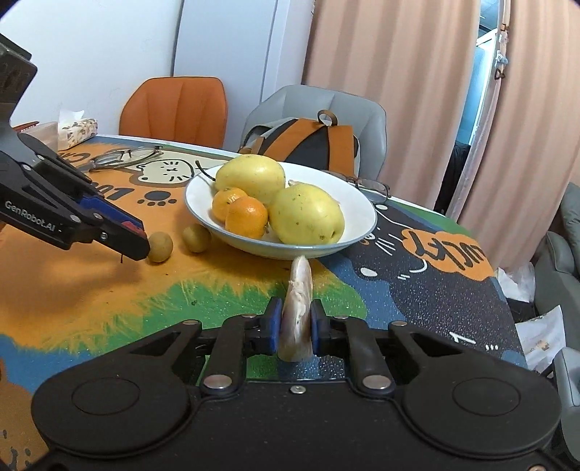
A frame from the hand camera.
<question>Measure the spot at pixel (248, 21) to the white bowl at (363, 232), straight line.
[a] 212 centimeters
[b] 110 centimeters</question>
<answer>[b]</answer>
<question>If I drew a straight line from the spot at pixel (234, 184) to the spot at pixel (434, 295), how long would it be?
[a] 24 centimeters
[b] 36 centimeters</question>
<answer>[a]</answer>
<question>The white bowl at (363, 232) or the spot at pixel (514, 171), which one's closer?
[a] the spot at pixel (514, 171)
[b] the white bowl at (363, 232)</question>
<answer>[b]</answer>
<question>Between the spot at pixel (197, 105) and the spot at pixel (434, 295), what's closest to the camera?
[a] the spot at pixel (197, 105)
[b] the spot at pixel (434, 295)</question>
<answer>[b]</answer>
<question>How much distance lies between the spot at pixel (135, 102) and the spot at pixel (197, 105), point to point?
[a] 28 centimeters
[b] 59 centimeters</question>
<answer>[a]</answer>
